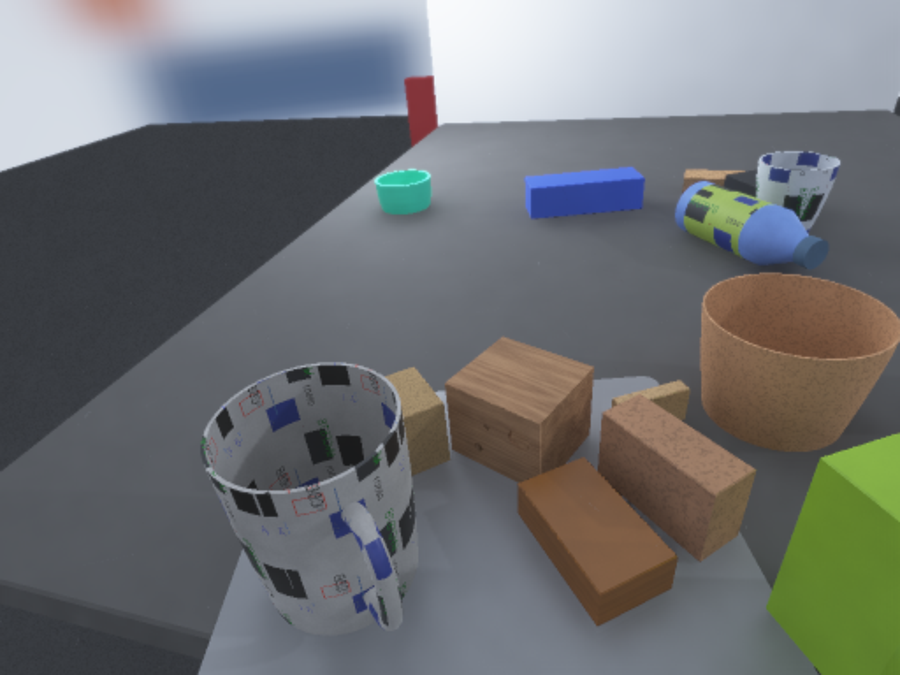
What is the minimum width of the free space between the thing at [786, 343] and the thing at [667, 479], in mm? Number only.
60

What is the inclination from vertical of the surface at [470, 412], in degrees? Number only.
0

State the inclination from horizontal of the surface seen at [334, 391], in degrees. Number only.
90

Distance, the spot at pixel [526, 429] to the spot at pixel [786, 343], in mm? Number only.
235

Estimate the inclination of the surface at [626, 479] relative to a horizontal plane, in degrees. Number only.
90

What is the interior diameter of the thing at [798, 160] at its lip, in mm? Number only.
73

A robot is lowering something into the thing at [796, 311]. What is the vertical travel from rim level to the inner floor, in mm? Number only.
77

